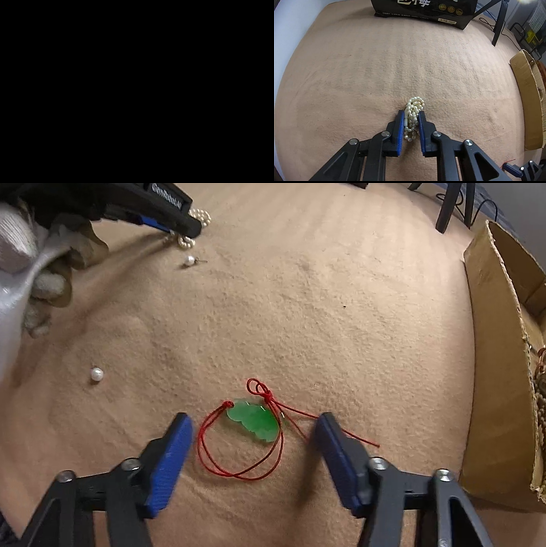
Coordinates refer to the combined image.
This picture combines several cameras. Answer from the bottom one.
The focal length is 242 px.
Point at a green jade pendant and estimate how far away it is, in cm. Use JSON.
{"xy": [254, 419], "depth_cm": 12.1}
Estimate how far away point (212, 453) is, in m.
0.12
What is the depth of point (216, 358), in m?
0.14
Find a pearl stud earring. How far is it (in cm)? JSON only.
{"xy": [191, 261], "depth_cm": 17.3}
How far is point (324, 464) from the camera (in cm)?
11.0
